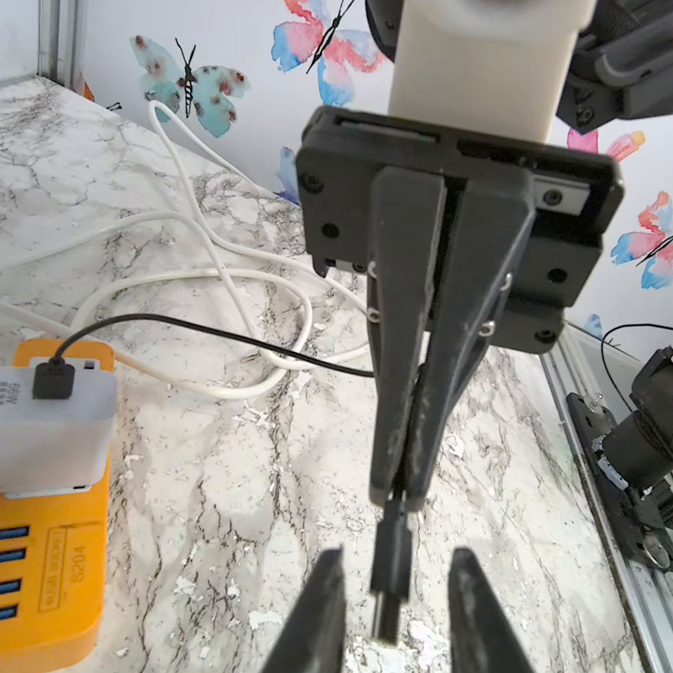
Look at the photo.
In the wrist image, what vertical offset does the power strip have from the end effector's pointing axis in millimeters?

down by 98 mm

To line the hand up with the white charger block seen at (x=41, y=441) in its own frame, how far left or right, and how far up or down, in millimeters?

left by 153 mm; down by 48 mm

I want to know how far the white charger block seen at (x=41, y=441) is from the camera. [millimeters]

196 mm

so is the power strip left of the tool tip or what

yep

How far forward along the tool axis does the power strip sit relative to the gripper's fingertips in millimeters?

55 mm

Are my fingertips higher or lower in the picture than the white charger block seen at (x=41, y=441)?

lower

